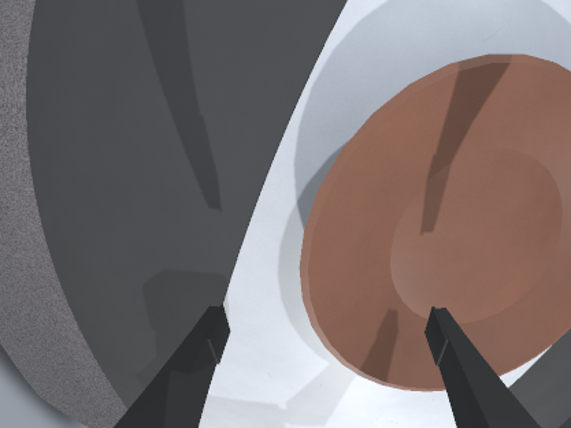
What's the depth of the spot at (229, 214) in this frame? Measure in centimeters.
That's 12.4 centimeters.
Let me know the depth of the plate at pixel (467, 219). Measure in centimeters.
Somewhere near 10.4 centimeters.
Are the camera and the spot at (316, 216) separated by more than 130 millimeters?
No
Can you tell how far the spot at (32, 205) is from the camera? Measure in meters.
1.315 meters or so.
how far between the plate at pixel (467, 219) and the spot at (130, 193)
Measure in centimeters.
I'd say 15.3 centimeters.
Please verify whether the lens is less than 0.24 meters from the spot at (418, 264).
Yes
